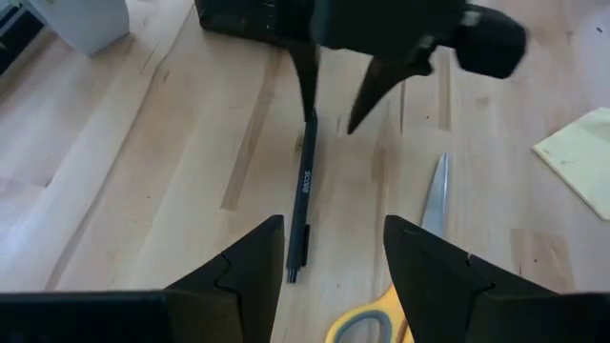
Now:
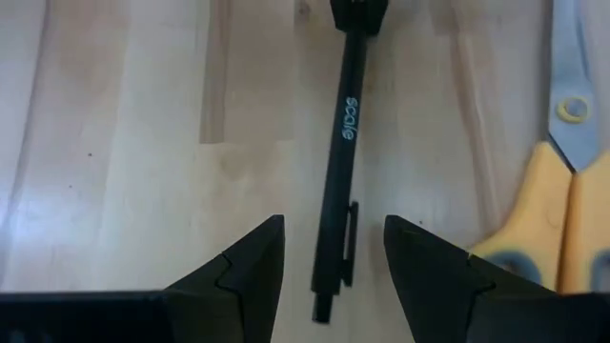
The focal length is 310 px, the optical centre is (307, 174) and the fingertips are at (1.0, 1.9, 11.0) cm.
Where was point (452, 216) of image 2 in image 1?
[355, 284]
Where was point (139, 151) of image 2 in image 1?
[181, 203]
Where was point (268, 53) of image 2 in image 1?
[274, 164]
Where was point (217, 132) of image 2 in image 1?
[232, 204]
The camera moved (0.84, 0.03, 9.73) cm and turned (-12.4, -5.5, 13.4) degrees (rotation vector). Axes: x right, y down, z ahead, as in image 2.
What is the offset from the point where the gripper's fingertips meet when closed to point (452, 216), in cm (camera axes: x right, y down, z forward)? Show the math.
In image 1: (355, 284)
Lens distortion: small
Without the rotation = (355, 284) rotated by (12.4, 5.5, -13.4) degrees = (399, 198)
Parallax in x = 399 - 452 = -53 px
Pixels from centre = 399 - 307 = 92 px
Depth = (focal length * move right - pixels from centre * move ahead) / parallax = (310 * 0.84 - 92 * 9.73) / (-53) = (260.4 - 895.16) / (-53) = -634.76 / (-53) = 12.0 cm
Right of the camera = (x - centre x) * depth / focal length = (452 - 307) * 12.0 / 310 = 5.6 cm
Down from the camera = (y - centre y) * depth / focal length = (216 - 174) * 12.0 / 310 = 1.6 cm
Offset = (right, down, depth) - fingertips = (5.6, 1.6, 12.0) - (1.0, 1.9, 11.0) = (4.6, -0.3, 1.0) cm
Between the fingers? maybe
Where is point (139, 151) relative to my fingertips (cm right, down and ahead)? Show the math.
In image 1: (181, 203)
Lens distortion: small
Without the rotation = (181, 203) rotated by (12.4, 5.5, -13.4) degrees = (217, 160)
Parallax in x = 217 - 139 = 78 px
Pixels from centre = 217 - 307 = -90 px
Depth = (focal length * move right - pixels from centre * move ahead) / parallax = (310 * 0.84 - (-90) * 9.73) / 78 = (260.4 - (-875.7)) / 78 = 1136.1 / 78 = 14.6 cm
Right of the camera = (x - centre x) * depth / focal length = (139 - 307) * 14.6 / 310 = -7.9 cm
Down from the camera = (y - centre y) * depth / focal length = (151 - 174) * 14.6 / 310 = -1.1 cm
Offset = (right, down, depth) - fingertips = (-7.9, -1.1, 14.6) - (1.0, 1.9, 11.0) = (-8.9, -3.0, 3.6) cm
Between the fingers? no
